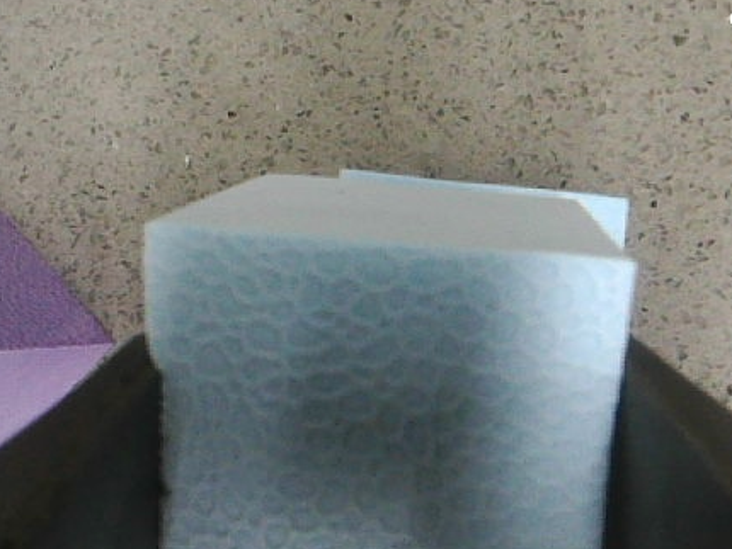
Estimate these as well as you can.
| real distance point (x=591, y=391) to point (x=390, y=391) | 1 inch |
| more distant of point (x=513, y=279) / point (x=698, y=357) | Point (x=698, y=357) |
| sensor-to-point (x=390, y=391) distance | 4 inches |
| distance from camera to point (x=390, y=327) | 4 inches |
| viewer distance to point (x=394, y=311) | 4 inches |
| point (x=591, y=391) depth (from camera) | 4 inches |
